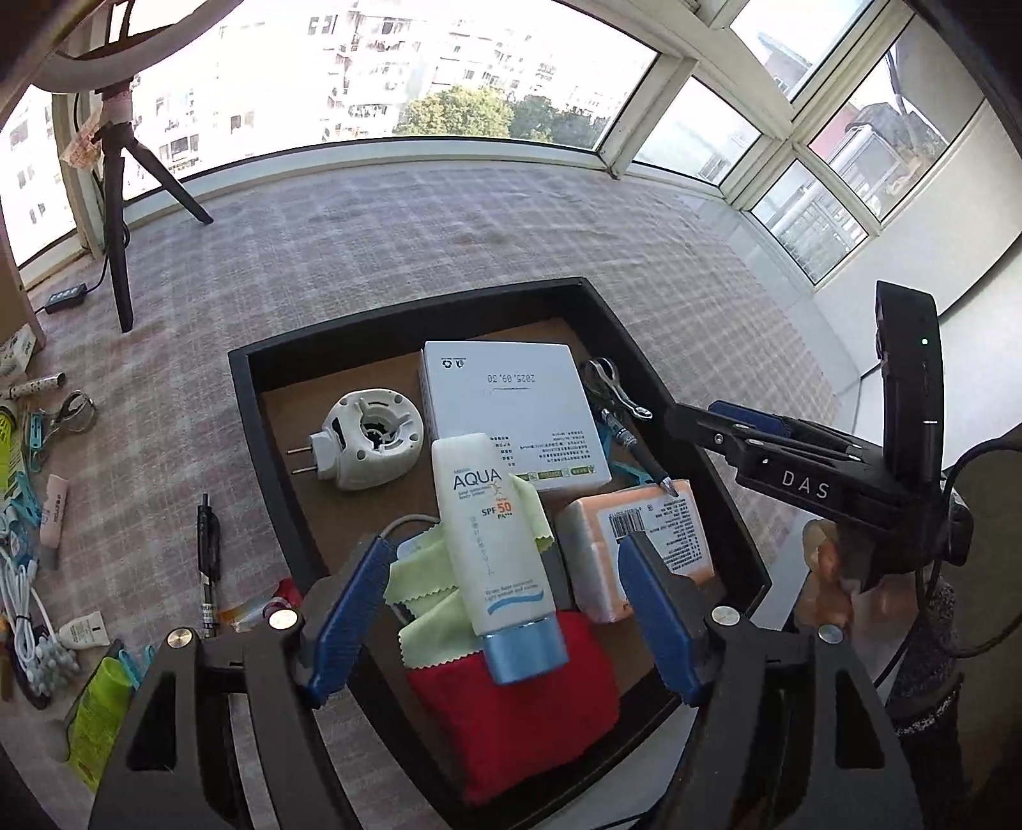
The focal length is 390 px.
Which side of the image would the black tray at (246, 396) move toward on its way to the sunscreen tube, the left or the right? right
From the black tray at (246, 396), is the sunscreen tube down or up in the frame? down
Would the gripper, opening to 8 centimeters, be too small for the sunscreen tube? Return a boolean. false
